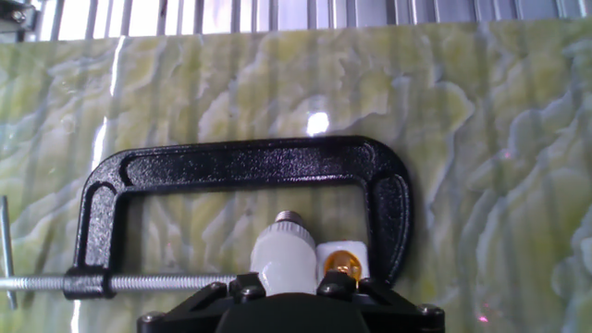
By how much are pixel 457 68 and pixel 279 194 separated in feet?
0.676

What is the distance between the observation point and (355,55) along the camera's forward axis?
0.413m

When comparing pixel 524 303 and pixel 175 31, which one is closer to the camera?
pixel 524 303

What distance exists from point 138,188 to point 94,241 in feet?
0.193

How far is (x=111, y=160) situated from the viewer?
1.284 ft

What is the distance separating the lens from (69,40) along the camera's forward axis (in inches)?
17.67

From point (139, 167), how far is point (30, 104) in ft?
0.492

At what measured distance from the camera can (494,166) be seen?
1.213ft

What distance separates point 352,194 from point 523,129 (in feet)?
0.536

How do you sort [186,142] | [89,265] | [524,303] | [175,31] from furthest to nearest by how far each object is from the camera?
[175,31] → [186,142] → [89,265] → [524,303]

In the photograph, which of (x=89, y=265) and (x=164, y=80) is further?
(x=164, y=80)

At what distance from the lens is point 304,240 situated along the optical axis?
0.310 metres

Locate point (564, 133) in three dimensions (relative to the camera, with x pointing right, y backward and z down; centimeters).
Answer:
(23.6, -37.2, -2.6)

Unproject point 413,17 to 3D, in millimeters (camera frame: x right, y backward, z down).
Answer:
(114, -420, -146)

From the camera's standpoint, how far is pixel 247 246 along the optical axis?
1.218ft

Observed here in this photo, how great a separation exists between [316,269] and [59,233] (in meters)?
0.250

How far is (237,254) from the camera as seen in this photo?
1.215 feet

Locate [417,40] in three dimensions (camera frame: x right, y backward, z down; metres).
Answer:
(0.116, -0.410, -0.120)

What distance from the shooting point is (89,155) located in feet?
1.344

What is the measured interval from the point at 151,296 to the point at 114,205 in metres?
0.087

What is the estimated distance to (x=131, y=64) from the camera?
0.433m

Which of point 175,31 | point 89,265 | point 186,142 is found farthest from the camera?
point 175,31
